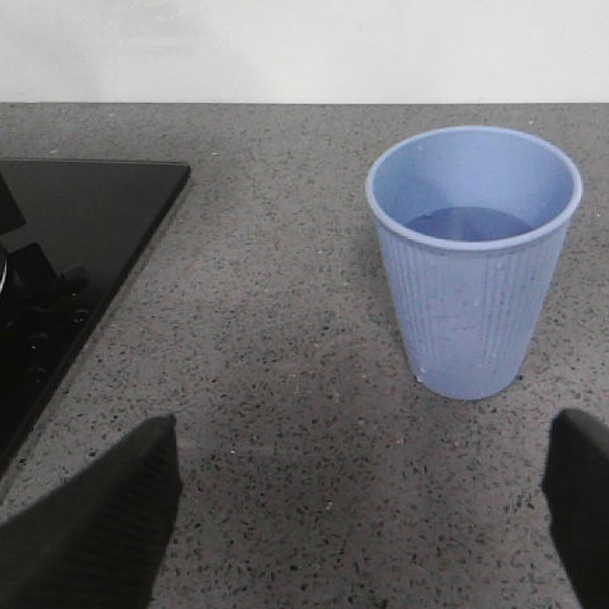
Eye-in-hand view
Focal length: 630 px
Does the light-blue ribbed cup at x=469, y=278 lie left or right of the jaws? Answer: right
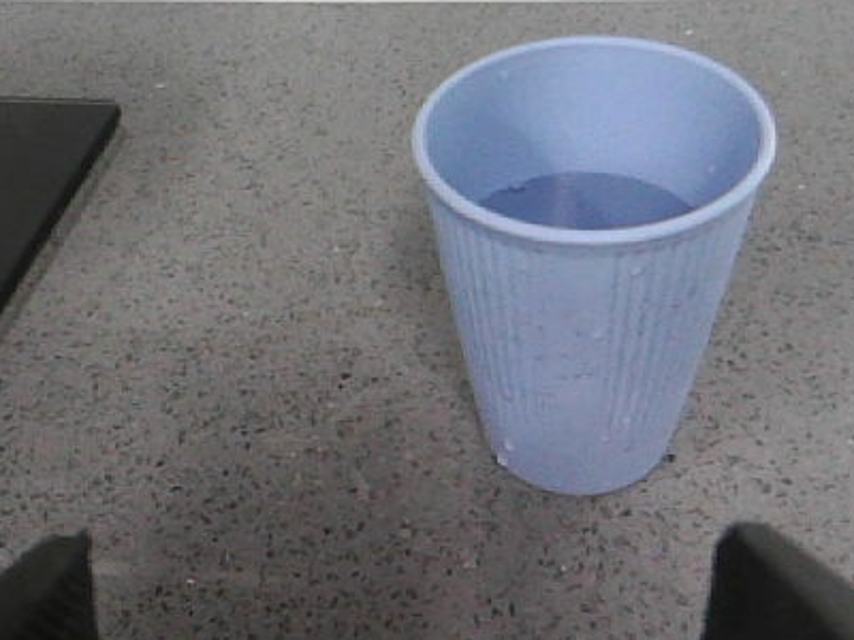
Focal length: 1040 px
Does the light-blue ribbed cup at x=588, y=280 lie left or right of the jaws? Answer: right
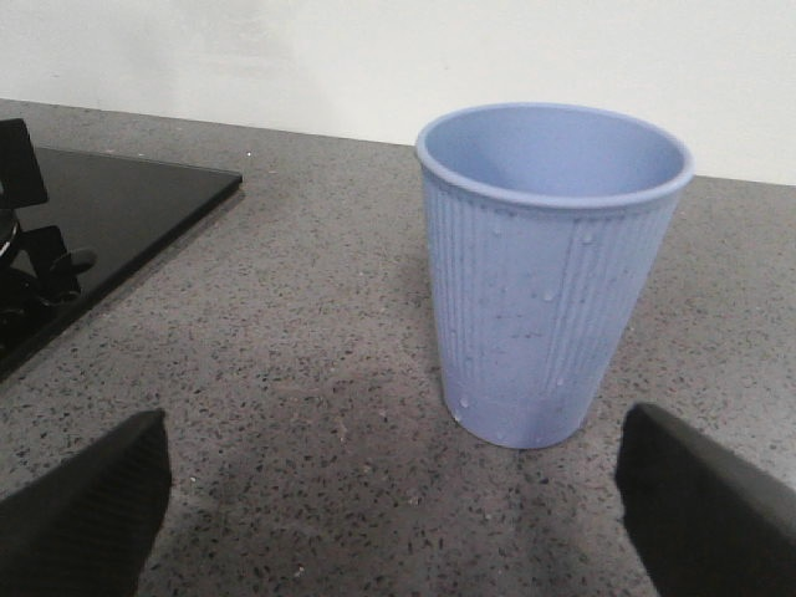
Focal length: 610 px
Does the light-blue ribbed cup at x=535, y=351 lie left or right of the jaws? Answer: right
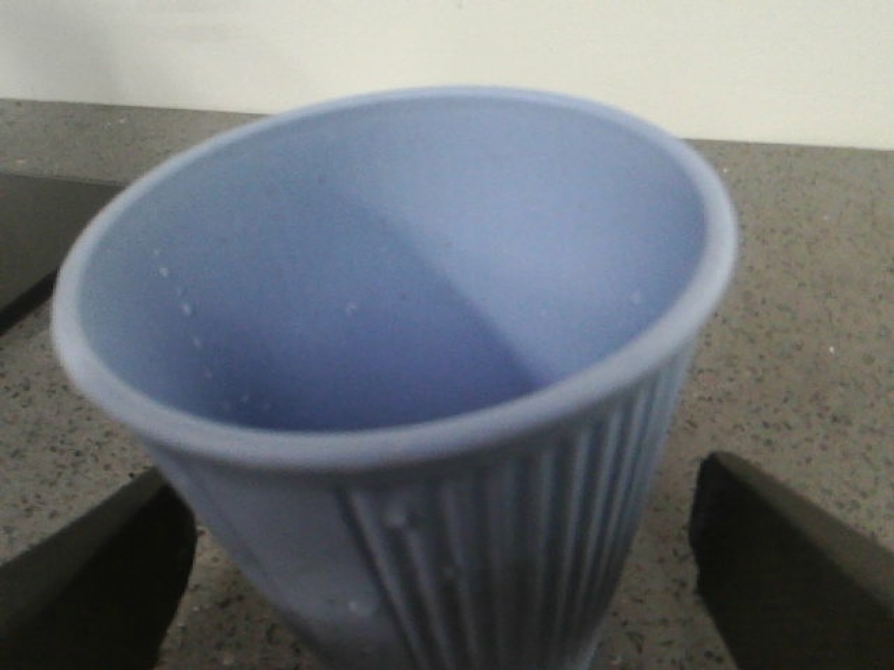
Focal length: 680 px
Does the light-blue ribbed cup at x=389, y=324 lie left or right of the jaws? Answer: left
